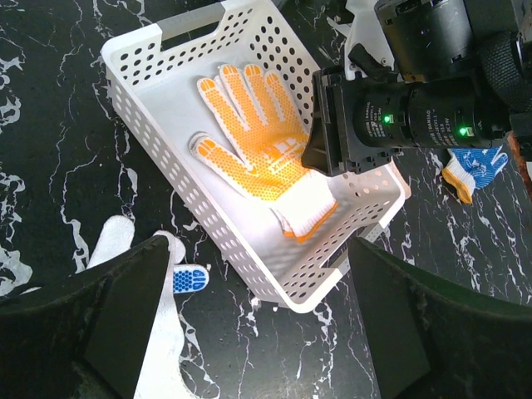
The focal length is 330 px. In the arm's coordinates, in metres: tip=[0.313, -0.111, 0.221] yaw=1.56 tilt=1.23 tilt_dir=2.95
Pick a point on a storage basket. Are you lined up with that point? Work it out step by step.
Storage basket: pixel (158, 101)
Spot straight below the gripper: (167, 278)
Gap right in the image ≈ -0.031 m
Gap up in the image ≈ 0.193 m
Image right, in the arm's axes = (cos(yaw), sin(yaw)) = (cos(1.56), sin(1.56)) = (0.011, 1.000)
Image up, in the arm's axes = (-sin(yaw), cos(yaw)) = (-1.000, 0.011)
Move = gap right × image right + gap up × image up = -0.031 × (0.011, 1.000) + 0.193 × (-1.000, 0.011) = (-0.193, -0.029) m
Target = tip + move = (0.313, -0.111) + (-0.193, -0.029) = (0.120, -0.140) m
Length of the move = √((-0.193)² + (-0.029)²) = 0.195 m
Lined up (within 0.02 m)? 0.195 ≥ 0.02, so no
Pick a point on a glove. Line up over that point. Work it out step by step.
Glove: pixel (259, 120)
Spot straight below the gripper: (167, 278)
Gap right in the image ≈ 0.088 m
Gap up in the image ≈ 0.192 m
Image right, in the arm's axes = (cos(yaw), sin(yaw)) = (cos(1.56), sin(1.56)) = (0.011, 1.000)
Image up, in the arm's axes = (-sin(yaw), cos(yaw)) = (-1.000, 0.011)
Move = gap right × image right + gap up × image up = 0.088 × (0.011, 1.000) + 0.192 × (-1.000, 0.011) = (-0.191, 0.090) m
Target = tip + move = (0.313, -0.111) + (-0.191, 0.090) = (0.122, -0.021) m
Length of the move = √((-0.191)² + 0.090²) = 0.211 m
Already lined up (within 0.02 m)? 0.211 ≥ 0.02, so no
